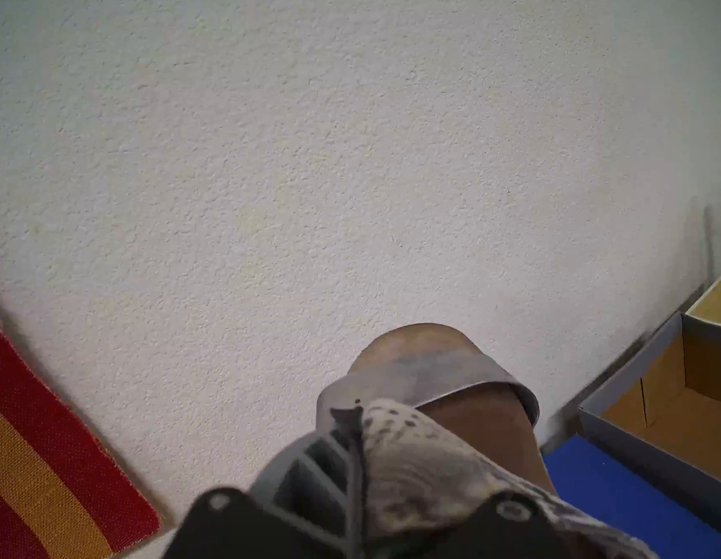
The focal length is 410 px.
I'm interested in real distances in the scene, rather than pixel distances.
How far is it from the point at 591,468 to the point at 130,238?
0.410m

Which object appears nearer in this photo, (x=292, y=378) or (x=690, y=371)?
(x=292, y=378)

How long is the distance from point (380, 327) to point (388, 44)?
21.1 centimetres

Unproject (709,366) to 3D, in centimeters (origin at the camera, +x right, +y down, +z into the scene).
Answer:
(39.4, 9.3, 39.7)

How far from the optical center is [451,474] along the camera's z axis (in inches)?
3.36

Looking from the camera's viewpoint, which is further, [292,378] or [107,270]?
[292,378]

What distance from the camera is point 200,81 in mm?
244

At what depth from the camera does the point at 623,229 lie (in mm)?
423

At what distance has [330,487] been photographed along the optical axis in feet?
0.278

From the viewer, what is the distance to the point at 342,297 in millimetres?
312

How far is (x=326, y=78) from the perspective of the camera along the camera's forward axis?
0.273 meters

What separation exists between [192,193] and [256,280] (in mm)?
71

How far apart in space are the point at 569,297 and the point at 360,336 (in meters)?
0.236

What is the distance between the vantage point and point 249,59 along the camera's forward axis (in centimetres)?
25.2

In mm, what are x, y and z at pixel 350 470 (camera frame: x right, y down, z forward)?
(-2, 45, 92)

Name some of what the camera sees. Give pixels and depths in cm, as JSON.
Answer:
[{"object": "sandal", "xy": [425, 365], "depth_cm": 17.0}]

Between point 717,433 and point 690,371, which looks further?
point 690,371

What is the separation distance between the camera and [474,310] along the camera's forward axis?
0.365m
